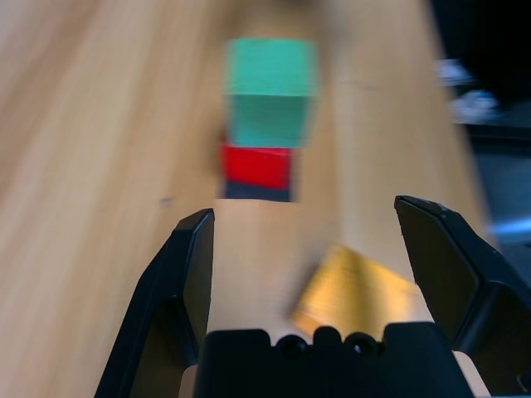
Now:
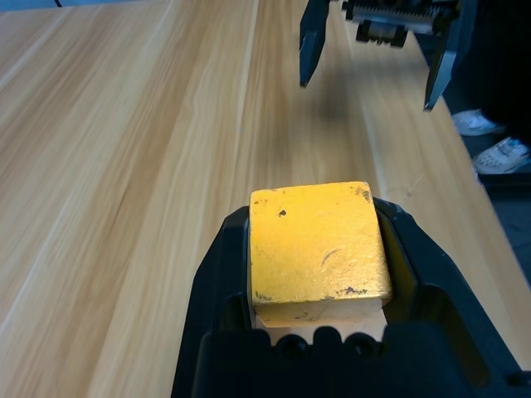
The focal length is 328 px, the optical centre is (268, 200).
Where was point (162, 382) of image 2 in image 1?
[65, 259]
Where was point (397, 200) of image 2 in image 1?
[354, 94]
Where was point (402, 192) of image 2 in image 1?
[361, 87]
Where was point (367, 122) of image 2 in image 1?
[335, 12]
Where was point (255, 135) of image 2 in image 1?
[205, 13]
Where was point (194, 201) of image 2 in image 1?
[125, 76]
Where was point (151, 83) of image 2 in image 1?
out of view
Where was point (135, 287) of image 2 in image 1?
[44, 161]
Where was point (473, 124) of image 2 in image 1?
[446, 73]
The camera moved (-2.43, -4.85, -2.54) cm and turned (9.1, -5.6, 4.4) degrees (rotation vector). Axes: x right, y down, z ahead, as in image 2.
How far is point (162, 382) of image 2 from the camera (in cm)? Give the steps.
Match in image 1: (65, 259)
Lens distortion: small
Corrected for the turn = (65, 259) rotated by (-9.1, 5.6, -4.4) degrees = (106, 324)
Parallax in y = 324 - 382 = -58 px
Pixels from centre = 324 - 200 = 124 px
Depth = (focal length · move down - pixels from centre · move ahead) / parallax = (328 · (-4.85) - 124 · (-2.54)) / (-58) = (-1590.8 - (-314.96)) / (-58) = -1275.84 / (-58) = 22.0 cm
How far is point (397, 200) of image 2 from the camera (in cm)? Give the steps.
Match in image 1: (354, 94)
Lens distortion: small
Corrected for the turn = (354, 94) rotated by (-9.1, 5.6, -4.4) degrees = (379, 140)
Parallax in y = 140 - 200 = -60 px
Pixels from centre = 140 - 200 = -60 px
Depth = (focal length · move down - pixels from centre · move ahead) / parallax = (328 · (-4.85) - (-60) · (-2.54)) / (-60) = (-1590.8 - 152.4) / (-60) = -1743.2 / (-60) = 29.1 cm
